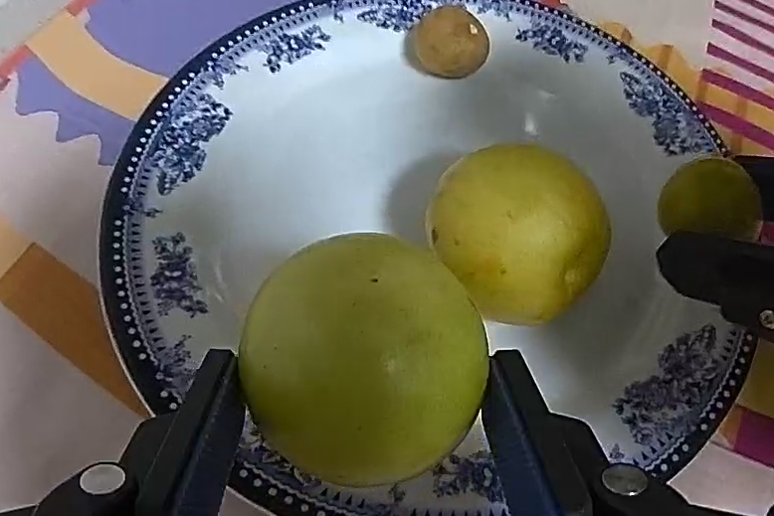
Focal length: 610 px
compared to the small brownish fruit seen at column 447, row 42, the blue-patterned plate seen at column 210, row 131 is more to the left in this shot.
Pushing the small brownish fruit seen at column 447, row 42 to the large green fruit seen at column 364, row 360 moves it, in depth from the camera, closer
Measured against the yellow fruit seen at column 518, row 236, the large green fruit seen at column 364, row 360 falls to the left in the image.
